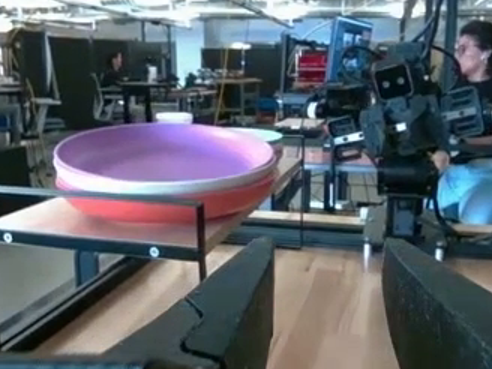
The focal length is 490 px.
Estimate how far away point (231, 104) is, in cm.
477.8
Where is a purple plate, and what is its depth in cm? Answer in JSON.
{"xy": [132, 158], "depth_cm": 47.4}
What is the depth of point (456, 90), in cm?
58.5
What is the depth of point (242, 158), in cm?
47.8
